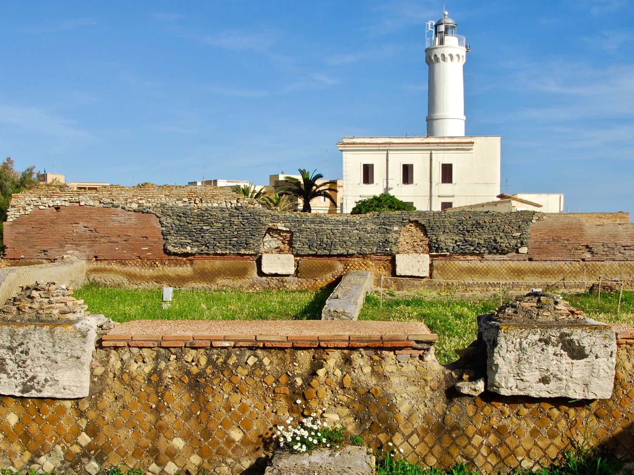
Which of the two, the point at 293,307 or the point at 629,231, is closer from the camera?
the point at 293,307

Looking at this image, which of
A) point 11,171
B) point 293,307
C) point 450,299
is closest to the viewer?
point 293,307

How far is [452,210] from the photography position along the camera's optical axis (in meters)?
15.5

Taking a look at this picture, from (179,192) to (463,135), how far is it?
1016 inches

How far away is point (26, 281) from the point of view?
11.3m

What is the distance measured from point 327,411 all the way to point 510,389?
108cm

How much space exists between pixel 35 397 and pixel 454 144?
32725 millimetres

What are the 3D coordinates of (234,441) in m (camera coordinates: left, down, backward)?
(0.49, 1.23, -3.77)

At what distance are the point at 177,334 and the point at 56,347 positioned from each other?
696mm

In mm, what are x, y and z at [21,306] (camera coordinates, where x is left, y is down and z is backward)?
(1805, 421, -3833)

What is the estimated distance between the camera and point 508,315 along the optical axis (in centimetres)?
377

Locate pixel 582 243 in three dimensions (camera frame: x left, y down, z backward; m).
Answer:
(-6.02, 0.14, -14.16)

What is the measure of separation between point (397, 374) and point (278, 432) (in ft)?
2.59

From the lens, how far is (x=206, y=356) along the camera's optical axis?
151 inches

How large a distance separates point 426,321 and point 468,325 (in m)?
0.76

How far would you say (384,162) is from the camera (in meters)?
35.0

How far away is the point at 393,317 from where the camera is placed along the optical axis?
9.70 m

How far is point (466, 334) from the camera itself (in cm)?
748

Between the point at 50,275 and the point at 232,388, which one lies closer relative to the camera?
the point at 232,388

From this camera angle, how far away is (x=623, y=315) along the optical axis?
31.5 ft

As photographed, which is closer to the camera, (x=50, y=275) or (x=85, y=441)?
(x=85, y=441)

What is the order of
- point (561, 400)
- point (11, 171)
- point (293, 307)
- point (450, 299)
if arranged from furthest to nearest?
point (11, 171) > point (450, 299) > point (293, 307) > point (561, 400)

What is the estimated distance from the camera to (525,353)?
358cm
